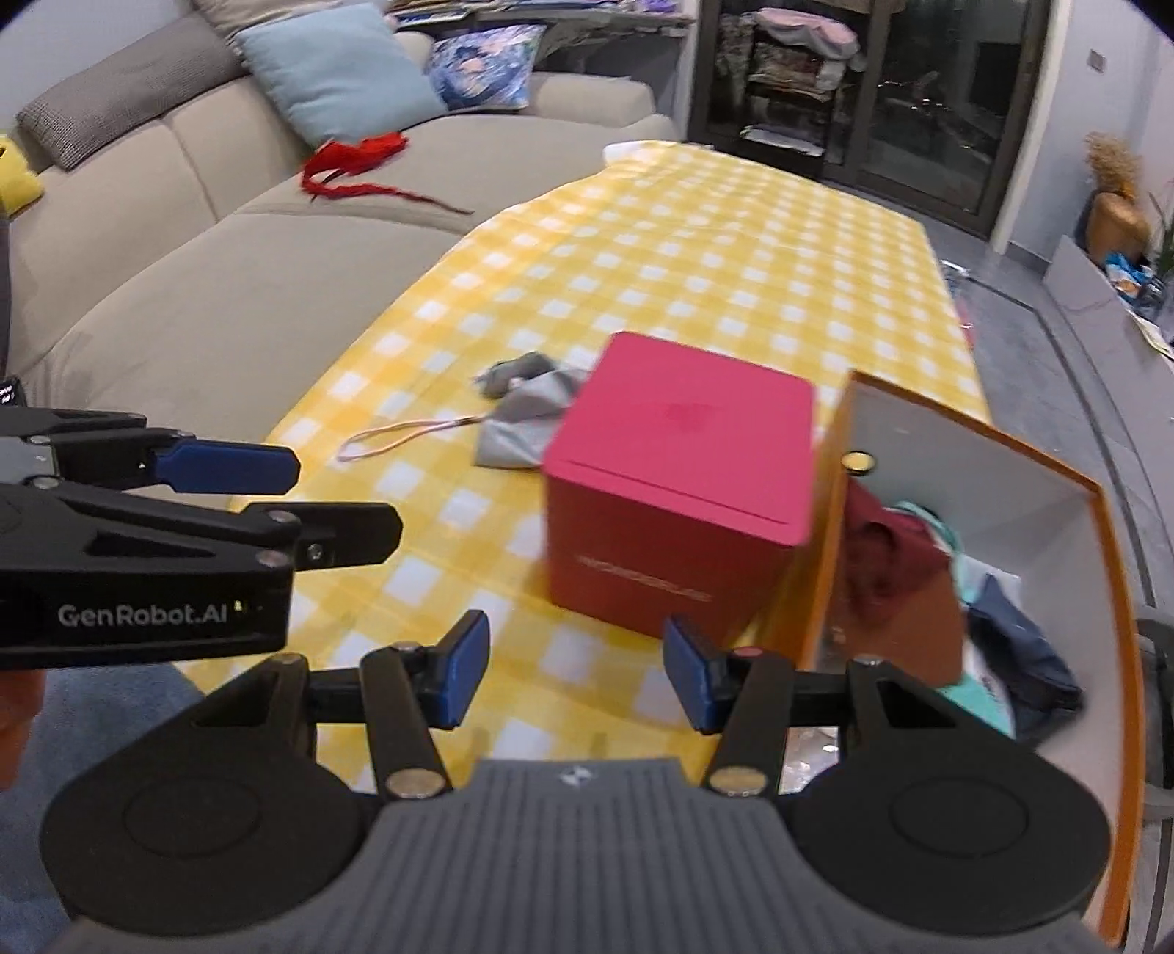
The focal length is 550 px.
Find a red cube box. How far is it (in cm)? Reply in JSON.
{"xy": [679, 461], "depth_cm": 24.0}
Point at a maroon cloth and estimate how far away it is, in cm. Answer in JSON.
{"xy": [890, 551], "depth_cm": 25.1}
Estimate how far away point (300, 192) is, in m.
0.79
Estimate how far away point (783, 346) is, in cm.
50.1
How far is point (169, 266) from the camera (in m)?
0.65
